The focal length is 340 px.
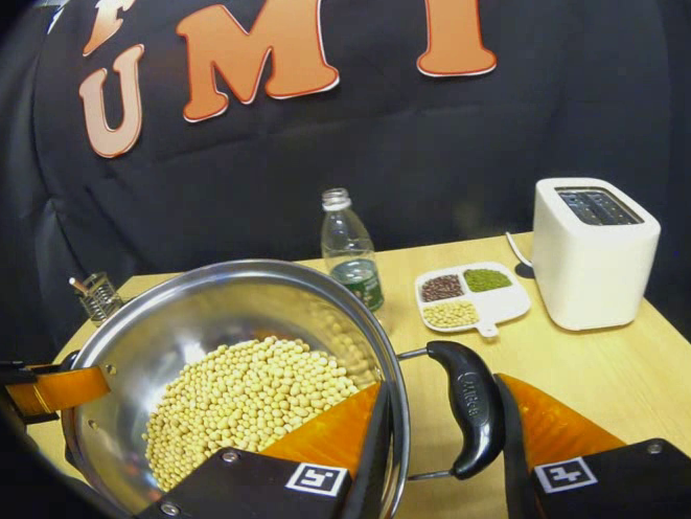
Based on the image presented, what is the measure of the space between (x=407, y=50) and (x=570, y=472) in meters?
0.695

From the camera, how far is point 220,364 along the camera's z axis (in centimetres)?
22.8

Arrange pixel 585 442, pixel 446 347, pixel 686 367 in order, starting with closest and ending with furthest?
1. pixel 585 442
2. pixel 446 347
3. pixel 686 367

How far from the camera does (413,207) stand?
688 millimetres

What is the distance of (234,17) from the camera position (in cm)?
50.3

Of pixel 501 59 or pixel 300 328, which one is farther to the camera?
pixel 501 59

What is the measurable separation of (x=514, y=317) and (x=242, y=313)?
327 millimetres

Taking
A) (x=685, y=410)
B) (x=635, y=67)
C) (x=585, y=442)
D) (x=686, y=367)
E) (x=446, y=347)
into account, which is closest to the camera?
(x=585, y=442)

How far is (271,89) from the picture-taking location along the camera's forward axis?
0.582 m

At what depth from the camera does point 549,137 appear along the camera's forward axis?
1.828ft

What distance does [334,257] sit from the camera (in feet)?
1.228

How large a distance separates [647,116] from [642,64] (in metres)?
0.147

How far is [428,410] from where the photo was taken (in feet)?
1.015

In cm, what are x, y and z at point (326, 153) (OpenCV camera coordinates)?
(-4.6, -23.8, 64.5)

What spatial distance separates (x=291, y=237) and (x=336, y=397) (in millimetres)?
594

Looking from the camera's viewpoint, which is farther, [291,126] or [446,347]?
[291,126]

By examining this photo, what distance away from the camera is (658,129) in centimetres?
45.0

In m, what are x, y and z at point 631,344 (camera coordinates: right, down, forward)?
(0.330, 0.130, 0.281)

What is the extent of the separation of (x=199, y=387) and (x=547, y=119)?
2.446 ft

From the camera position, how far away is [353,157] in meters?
0.646

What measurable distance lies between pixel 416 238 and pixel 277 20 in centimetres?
61.9

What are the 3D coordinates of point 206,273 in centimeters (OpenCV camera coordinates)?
(-10.5, 1.3, 23.5)

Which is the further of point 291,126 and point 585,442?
point 291,126
